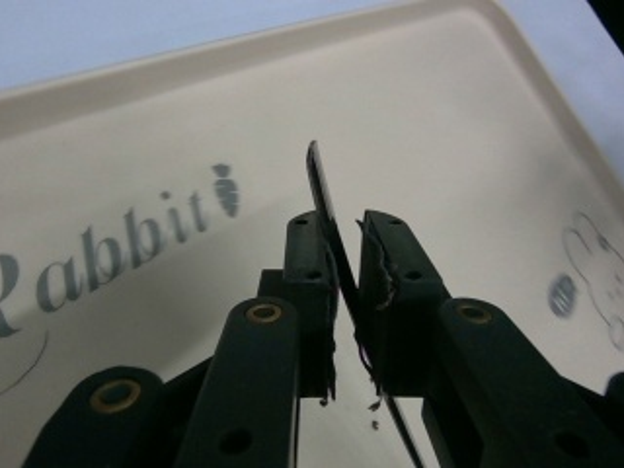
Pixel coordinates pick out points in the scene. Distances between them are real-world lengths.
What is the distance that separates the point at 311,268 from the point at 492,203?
0.176 metres

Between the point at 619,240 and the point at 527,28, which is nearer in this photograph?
the point at 619,240

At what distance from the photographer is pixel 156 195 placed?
0.446 feet

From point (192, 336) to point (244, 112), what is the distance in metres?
0.087

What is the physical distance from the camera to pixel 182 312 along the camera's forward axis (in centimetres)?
12.8

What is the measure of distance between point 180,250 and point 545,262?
0.651ft

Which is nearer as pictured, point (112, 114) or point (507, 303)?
point (112, 114)

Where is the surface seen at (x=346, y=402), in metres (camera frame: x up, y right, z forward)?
(-0.059, 0.012, 0.147)

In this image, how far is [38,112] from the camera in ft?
0.393

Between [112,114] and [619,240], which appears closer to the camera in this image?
[112,114]

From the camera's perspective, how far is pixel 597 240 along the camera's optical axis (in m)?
0.271

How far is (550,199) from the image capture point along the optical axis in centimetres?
26.0

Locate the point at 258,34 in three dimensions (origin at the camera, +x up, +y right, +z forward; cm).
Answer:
(7.9, -2.1, 16.7)

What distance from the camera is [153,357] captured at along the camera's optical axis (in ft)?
0.394

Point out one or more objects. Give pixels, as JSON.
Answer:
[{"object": "handle", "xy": [320, 192]}]

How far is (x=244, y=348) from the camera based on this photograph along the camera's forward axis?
6.3 centimetres

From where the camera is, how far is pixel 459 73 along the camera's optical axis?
255mm

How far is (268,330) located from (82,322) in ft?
0.241
